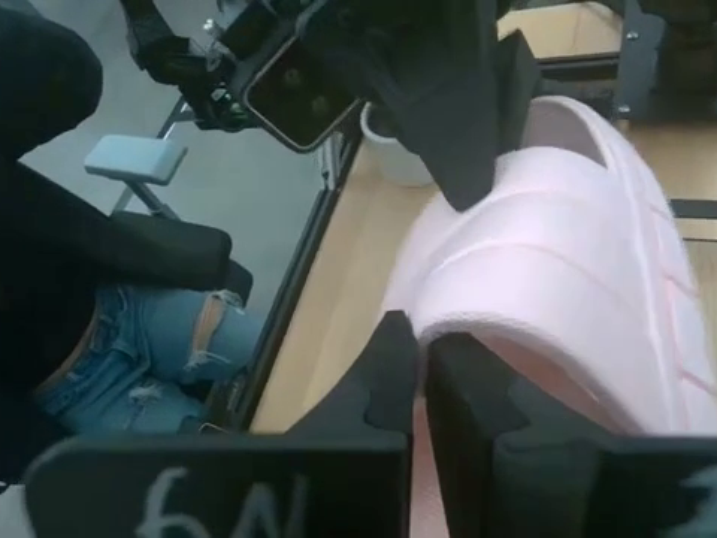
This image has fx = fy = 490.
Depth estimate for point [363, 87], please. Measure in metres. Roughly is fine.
0.15
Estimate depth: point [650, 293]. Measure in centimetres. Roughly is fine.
11
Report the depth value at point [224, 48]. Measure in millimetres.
192
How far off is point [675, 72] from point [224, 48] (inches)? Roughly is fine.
17
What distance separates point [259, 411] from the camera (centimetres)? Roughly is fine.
48
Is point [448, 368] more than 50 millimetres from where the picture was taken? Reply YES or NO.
YES.
